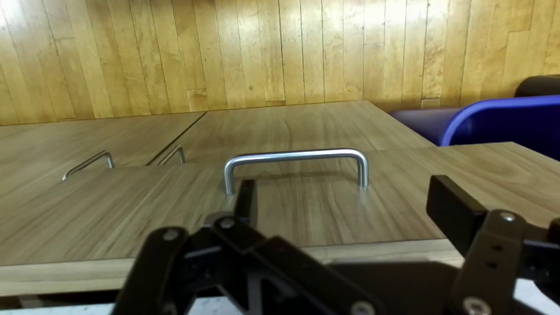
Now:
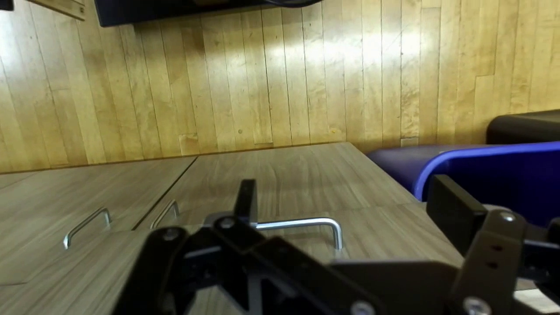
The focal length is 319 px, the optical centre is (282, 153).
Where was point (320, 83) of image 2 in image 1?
[337, 36]
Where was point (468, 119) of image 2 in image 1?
[496, 79]
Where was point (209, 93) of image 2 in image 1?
[218, 46]
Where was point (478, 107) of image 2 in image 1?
[508, 67]
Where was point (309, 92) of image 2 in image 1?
[325, 46]
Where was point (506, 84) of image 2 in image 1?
[542, 41]
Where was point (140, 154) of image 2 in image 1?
[147, 110]
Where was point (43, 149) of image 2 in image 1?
[49, 102]
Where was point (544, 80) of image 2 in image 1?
out of view
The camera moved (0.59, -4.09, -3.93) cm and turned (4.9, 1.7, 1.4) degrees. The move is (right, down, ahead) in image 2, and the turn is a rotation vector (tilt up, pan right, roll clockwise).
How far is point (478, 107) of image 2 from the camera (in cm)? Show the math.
In image 1: (508, 67)
Lens distortion: small
With the camera's turn undone = (508, 67) rotated by (-4.9, -1.7, -1.4) degrees = (488, 92)
Parallax in y = 92 − 107 = -15 px
Pixels from centre = 92 − 153 = -61 px
Depth = (focal length × move down − pixels from centre × move ahead) / parallax = (319 × (-4.09) − (-61) × (-3.93)) / (-15) = (-1304.71 − 239.73) / (-15) = -1544.44 / (-15) = 103.0 cm
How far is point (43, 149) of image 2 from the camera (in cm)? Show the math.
In image 1: (49, 102)
Lens distortion: small
With the camera's turn undone = (49, 102) rotated by (-4.9, -1.7, -1.4) degrees = (36, 135)
Parallax in y = 135 − 149 = -14 px
Pixels from centre = 135 − 153 = -18 px
Depth = (focal length × move down − pixels from centre × move ahead) / parallax = (319 × (-4.09) − (-18) × (-3.93)) / (-14) = (-1304.71 − 70.74) / (-14) = -1375.45 / (-14) = 98.2 cm
